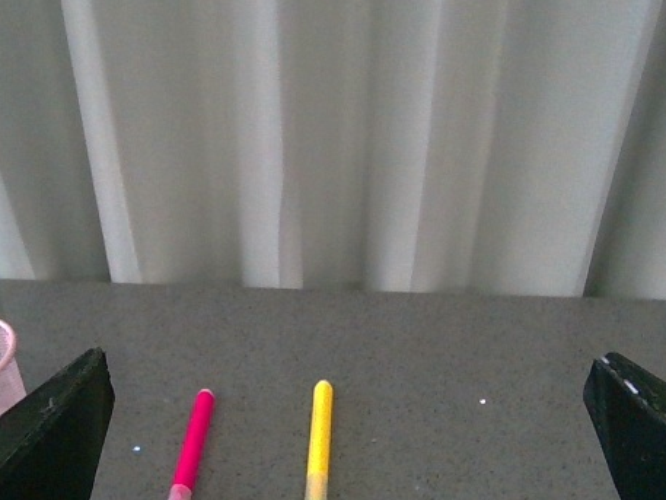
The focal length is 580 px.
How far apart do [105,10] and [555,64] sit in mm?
410

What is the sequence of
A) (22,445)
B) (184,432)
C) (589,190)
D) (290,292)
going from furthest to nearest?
(290,292) > (589,190) > (184,432) > (22,445)

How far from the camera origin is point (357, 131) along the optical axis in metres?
0.604

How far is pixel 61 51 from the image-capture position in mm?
566

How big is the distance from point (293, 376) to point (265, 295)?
13.6 centimetres

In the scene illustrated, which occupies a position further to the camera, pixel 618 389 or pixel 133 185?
pixel 133 185

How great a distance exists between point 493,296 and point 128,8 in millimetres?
469

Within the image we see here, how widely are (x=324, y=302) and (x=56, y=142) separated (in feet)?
1.120

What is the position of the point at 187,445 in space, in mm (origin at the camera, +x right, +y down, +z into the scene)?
(-109, 146, 430)

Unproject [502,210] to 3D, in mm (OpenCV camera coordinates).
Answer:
(180, -43, 636)

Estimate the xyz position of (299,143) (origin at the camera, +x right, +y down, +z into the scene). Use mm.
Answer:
(-35, -108, 587)

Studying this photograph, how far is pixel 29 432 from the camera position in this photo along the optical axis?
7.4cm

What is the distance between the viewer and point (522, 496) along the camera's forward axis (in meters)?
0.422

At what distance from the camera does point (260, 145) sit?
0.577 metres

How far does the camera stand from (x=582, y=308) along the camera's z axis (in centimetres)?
63.2

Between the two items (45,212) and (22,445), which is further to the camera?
(45,212)

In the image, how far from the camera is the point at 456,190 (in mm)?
619

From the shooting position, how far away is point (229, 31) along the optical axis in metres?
0.539

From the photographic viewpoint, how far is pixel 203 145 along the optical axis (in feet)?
2.021

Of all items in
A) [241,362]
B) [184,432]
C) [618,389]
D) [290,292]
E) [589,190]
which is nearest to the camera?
[618,389]

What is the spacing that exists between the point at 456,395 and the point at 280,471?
6.65 inches

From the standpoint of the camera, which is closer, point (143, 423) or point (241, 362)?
point (143, 423)
